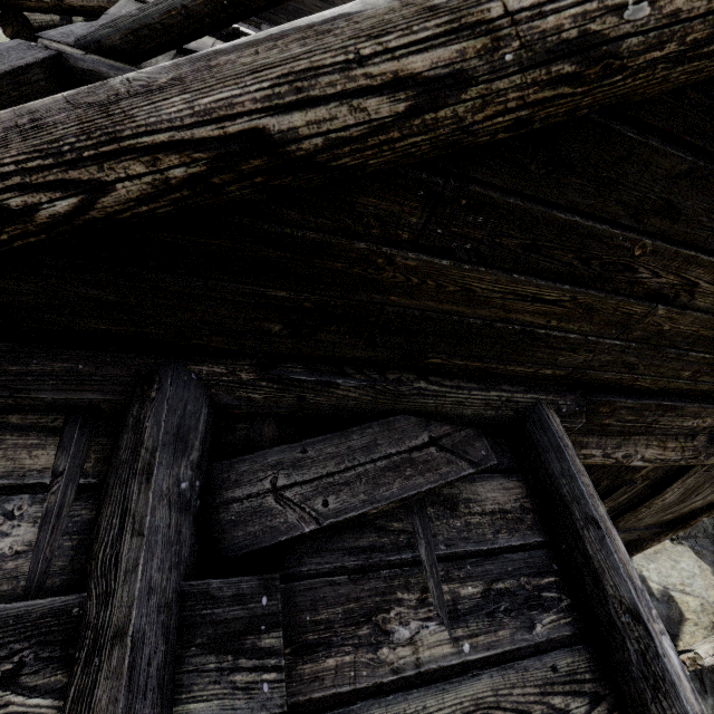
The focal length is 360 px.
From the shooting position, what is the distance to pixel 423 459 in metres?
1.80

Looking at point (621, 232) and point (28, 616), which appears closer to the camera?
point (28, 616)

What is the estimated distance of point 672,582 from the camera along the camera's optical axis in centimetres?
857

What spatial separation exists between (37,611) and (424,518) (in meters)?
1.56

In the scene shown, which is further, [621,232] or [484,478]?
[484,478]

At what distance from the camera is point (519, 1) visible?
0.77 m

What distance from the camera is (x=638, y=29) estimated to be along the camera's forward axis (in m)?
0.80

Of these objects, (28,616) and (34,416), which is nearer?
(28,616)

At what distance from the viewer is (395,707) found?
141cm

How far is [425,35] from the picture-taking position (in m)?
0.80

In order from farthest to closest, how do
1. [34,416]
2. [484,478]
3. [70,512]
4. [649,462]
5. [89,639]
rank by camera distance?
1. [649,462]
2. [484,478]
3. [34,416]
4. [70,512]
5. [89,639]

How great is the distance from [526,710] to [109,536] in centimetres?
187

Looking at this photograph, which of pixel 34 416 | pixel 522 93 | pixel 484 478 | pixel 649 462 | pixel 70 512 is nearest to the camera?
pixel 522 93

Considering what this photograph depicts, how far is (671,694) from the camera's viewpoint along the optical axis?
1.61 meters

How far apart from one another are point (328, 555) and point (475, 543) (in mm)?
811

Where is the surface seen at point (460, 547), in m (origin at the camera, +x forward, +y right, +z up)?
(1.86, 0.54, -0.99)

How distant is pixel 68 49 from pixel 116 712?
19.2 feet

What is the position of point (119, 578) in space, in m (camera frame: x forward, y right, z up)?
(1.21, -0.81, -0.75)

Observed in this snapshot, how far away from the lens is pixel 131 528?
1297mm

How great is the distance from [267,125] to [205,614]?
1570 millimetres

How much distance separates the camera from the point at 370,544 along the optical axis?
5.65ft

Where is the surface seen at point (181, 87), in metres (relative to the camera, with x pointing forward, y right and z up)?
(0.87, -0.43, 0.66)

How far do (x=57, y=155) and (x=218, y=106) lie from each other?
437mm
